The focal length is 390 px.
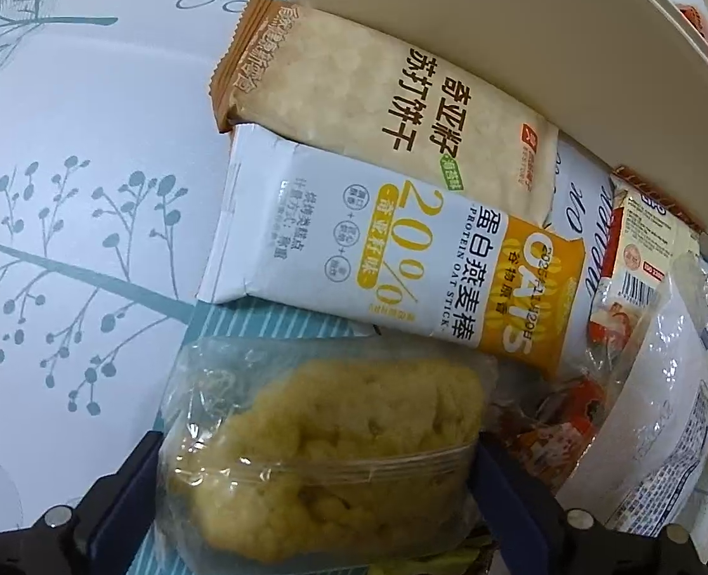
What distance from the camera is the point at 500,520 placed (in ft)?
0.27

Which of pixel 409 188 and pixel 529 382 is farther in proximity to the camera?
pixel 529 382

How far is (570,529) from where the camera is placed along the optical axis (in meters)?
0.06

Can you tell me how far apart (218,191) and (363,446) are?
0.09 m

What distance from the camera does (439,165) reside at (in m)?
0.12

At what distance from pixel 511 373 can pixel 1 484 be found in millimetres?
198

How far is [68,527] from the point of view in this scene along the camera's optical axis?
0.175 feet

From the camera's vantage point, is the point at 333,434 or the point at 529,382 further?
the point at 529,382

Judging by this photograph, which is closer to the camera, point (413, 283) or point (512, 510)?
point (512, 510)

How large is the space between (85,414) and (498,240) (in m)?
0.14

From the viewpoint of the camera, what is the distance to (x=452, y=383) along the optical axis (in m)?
0.10

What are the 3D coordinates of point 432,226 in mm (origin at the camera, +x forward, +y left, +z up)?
(107, -22, 17)

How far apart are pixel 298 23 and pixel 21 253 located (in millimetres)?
124

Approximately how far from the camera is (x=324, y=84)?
0.364ft

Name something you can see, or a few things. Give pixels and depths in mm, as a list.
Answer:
- white oat bar packet [381,257]: 105 mm
- beige cracker packet [381,86]: 115 mm
- yellow puffed cake [318,460]: 88 mm
- cream tray [571,61]: 99 mm

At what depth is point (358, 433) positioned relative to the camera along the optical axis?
9.1 centimetres

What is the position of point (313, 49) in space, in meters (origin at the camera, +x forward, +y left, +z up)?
(0.112, 0.011, 0.079)

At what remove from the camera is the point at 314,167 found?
10.4 centimetres
